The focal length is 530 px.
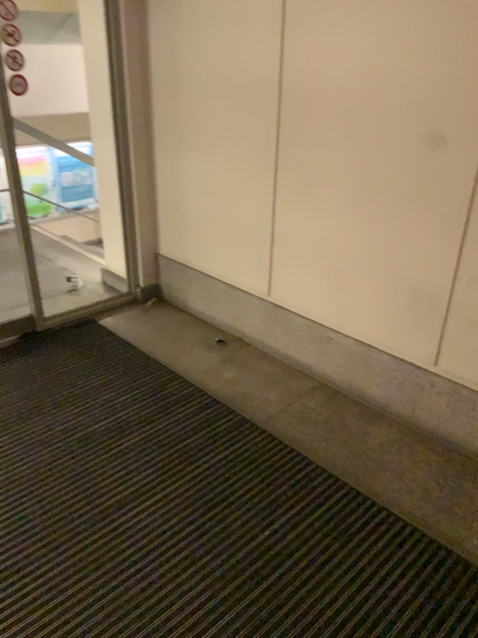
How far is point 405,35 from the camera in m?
1.81

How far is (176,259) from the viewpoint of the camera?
3.20m

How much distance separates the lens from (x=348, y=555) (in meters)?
1.70

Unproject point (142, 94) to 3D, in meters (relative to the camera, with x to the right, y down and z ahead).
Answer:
(-0.53, -1.19, 2.90)

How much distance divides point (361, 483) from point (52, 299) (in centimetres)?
223

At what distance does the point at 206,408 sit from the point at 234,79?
4.98 ft

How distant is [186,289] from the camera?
3.20 m

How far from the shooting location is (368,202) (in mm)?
2125

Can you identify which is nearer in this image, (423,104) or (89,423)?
(423,104)

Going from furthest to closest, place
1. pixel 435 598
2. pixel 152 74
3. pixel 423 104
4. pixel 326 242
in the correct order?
1. pixel 152 74
2. pixel 326 242
3. pixel 423 104
4. pixel 435 598

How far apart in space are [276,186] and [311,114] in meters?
0.38

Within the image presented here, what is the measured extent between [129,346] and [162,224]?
80 centimetres

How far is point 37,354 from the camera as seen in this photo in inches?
110

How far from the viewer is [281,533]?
177 centimetres

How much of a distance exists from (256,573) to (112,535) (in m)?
0.49

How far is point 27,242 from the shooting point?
2.82 m

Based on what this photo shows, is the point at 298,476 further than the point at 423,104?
Yes

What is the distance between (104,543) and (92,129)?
8.11 feet

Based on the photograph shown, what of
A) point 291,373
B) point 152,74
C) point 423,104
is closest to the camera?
point 423,104

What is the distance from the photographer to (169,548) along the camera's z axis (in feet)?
5.63

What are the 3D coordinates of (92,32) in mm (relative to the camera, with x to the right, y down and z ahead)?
(-832, -1594, 3016)

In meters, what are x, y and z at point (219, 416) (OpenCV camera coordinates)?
(-0.08, 0.46, 2.35)

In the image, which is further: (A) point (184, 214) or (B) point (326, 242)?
(A) point (184, 214)
